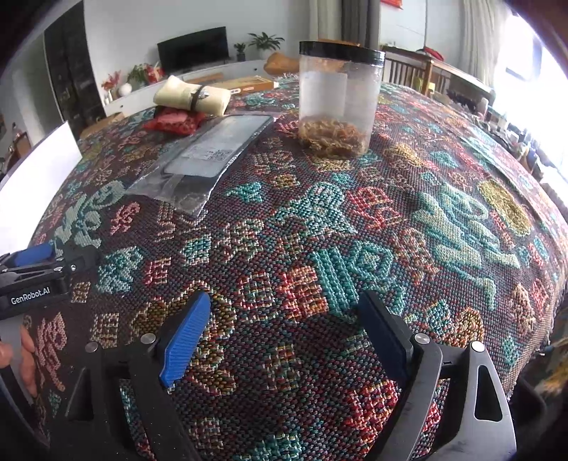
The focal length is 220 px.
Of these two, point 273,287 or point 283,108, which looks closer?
point 273,287

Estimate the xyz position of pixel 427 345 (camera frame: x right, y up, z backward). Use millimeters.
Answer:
(55, -41, -60)

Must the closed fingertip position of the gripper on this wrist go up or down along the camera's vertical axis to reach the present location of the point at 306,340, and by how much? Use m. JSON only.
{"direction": "down", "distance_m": 0.018}

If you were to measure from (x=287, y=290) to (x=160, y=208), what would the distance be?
0.449 ft

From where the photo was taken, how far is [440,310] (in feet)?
0.347

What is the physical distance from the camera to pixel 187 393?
8.4cm

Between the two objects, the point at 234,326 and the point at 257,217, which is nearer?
the point at 234,326

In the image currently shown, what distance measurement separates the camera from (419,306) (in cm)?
11.0

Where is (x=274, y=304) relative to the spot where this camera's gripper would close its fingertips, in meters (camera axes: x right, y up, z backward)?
(-0.005, -0.002, 0.011)

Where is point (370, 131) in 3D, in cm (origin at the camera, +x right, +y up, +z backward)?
(9.4, 10.8, -19.8)

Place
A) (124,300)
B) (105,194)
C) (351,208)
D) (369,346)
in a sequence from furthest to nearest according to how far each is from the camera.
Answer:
(105,194), (351,208), (124,300), (369,346)

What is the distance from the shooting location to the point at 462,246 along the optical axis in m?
0.133

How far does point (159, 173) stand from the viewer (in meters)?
0.194

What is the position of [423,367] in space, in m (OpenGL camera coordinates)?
(0.047, -0.044, -0.051)

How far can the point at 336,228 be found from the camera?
15.1 centimetres

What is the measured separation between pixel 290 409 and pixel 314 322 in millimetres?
49

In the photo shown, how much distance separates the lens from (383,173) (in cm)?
19.4

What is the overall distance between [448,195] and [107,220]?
1.144 ft

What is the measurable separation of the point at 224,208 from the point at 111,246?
11.1 cm

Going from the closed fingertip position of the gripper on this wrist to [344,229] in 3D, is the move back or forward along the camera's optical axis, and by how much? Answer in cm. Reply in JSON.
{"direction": "forward", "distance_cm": 2.1}

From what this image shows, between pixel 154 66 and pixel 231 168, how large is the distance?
9.833 feet

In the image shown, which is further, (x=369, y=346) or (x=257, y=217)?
(x=257, y=217)

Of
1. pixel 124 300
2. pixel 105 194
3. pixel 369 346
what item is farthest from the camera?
pixel 105 194

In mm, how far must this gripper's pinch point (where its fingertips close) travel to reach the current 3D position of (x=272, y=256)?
26

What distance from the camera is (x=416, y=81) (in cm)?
141.0

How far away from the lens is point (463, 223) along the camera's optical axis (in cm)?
14.9
